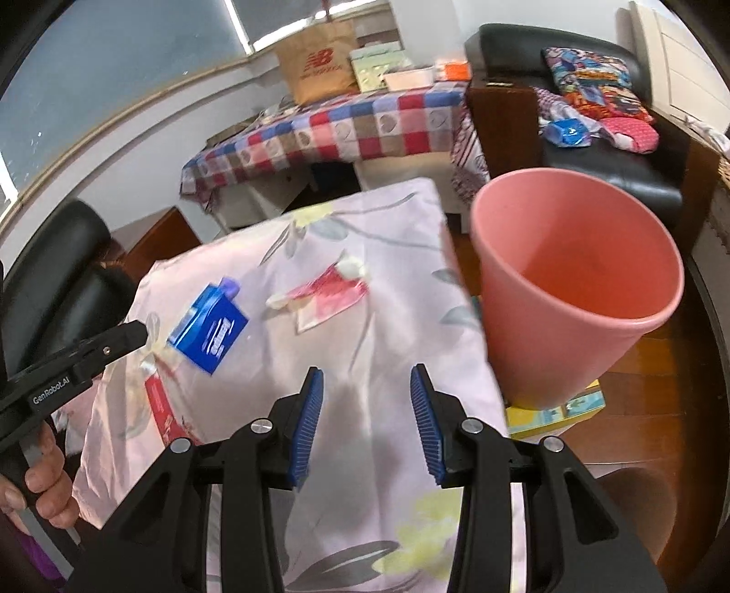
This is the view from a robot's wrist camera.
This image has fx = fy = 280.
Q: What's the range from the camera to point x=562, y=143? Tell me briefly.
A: Its depth is about 56.4 cm.
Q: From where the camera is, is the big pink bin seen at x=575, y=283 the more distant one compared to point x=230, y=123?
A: No.
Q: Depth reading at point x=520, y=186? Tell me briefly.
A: Somewhere near 26.9 cm.
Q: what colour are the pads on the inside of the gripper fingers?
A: Dark blue
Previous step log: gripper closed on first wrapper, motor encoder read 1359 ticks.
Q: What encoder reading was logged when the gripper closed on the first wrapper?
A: The encoder read 1359 ticks.
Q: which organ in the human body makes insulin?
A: The pancreas
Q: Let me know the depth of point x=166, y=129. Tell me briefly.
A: That's 93.4 cm.
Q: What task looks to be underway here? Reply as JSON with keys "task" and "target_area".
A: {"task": "probably clearing packets and wrappers off the table into the bin", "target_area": "table with floral cloth"}
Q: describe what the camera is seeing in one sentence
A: A two-fingered gripper is over a floral-cloth table with a few wrappers and packets on it, next to a big pink bin, with a checkered-cloth table and black seats behind.
